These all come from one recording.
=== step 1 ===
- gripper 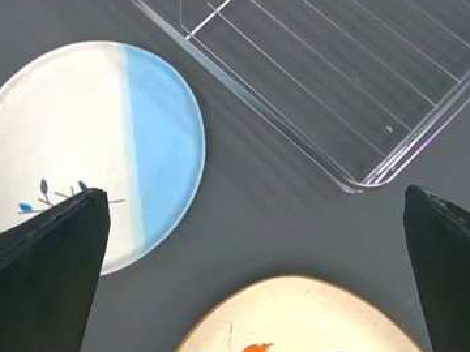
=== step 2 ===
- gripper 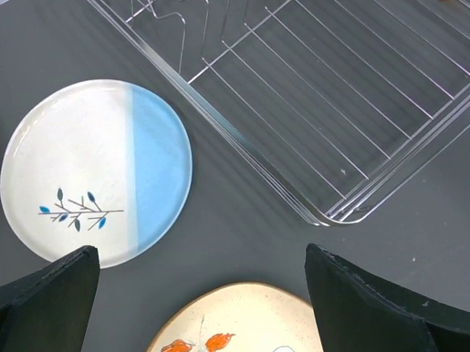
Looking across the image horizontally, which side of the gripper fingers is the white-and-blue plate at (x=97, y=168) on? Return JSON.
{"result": "left"}
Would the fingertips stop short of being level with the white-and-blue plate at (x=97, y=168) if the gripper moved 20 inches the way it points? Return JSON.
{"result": false}
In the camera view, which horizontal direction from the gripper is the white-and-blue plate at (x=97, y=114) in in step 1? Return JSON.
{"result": "left"}
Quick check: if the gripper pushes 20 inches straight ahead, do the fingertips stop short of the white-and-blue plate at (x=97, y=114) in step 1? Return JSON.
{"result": false}
